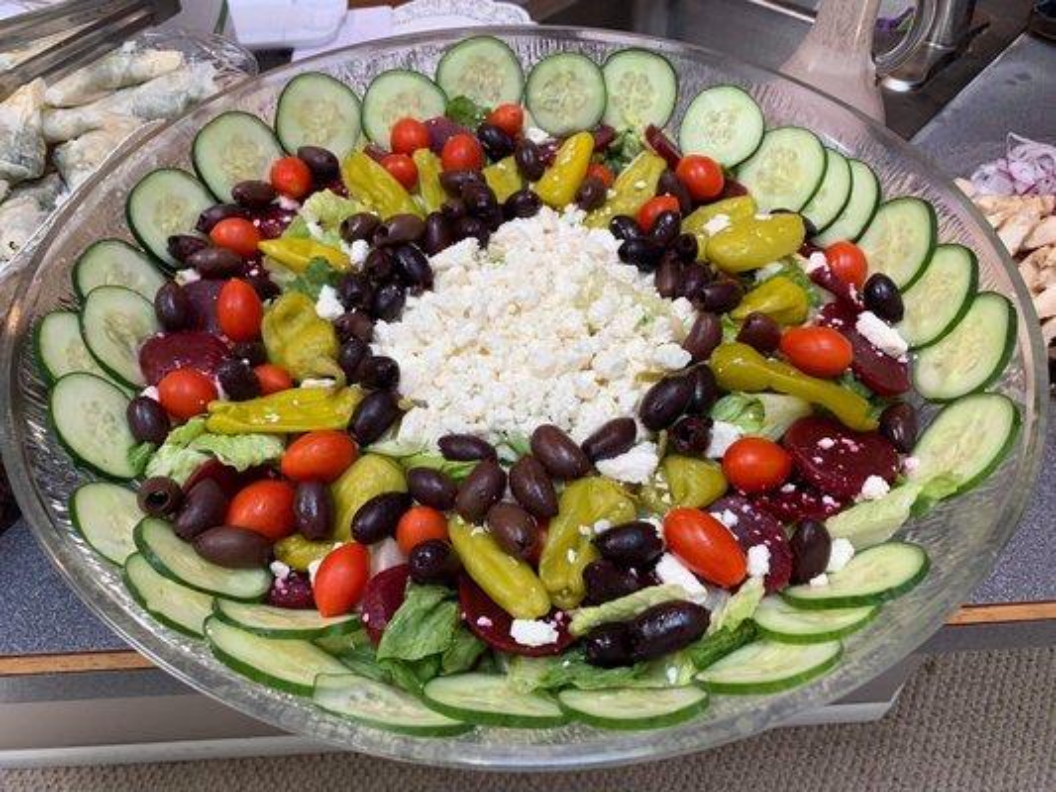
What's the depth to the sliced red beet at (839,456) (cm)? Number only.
58.9
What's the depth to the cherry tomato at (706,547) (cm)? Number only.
53.9
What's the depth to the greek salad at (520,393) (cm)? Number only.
59.7
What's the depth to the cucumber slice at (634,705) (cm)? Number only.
49.8
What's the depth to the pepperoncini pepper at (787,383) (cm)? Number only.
59.9
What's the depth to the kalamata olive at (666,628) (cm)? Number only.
51.5
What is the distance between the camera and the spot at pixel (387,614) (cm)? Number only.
53.2
